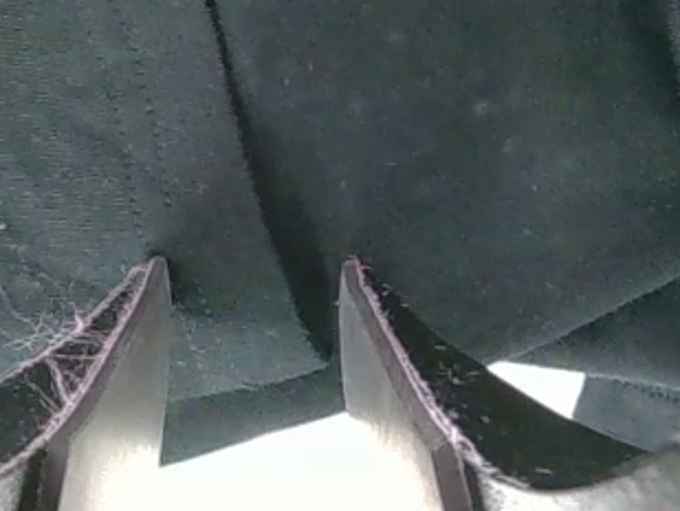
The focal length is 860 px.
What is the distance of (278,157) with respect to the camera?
0.147 m

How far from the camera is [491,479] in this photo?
66 mm

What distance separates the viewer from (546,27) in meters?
0.141

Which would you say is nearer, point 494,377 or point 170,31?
point 494,377

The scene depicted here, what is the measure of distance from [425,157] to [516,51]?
0.075 feet

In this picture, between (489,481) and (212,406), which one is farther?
(212,406)

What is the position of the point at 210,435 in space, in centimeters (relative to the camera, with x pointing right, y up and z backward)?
(-2.6, -3.6, -17.5)

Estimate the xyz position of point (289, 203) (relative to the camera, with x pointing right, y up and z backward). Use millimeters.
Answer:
(-9, 9, -150)

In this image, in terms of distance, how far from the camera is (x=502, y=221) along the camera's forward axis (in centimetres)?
15.0

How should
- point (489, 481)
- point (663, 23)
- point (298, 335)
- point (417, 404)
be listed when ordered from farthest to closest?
point (298, 335)
point (663, 23)
point (417, 404)
point (489, 481)

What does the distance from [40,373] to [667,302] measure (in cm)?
10.7

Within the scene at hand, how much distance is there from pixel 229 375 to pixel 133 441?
0.063 metres

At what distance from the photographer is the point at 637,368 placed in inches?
6.16

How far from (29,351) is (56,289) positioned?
0.015 metres

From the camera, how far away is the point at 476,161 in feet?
0.486

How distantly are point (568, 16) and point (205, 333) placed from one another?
8.3cm

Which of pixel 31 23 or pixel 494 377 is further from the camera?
pixel 31 23

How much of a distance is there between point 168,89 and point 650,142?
3.15 inches

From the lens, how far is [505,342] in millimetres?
153

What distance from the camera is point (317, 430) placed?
0.204 metres

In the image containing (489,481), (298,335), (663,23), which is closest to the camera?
(489,481)

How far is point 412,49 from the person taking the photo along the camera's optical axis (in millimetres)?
143

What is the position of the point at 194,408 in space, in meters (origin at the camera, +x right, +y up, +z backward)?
(-0.029, -0.030, -0.170)
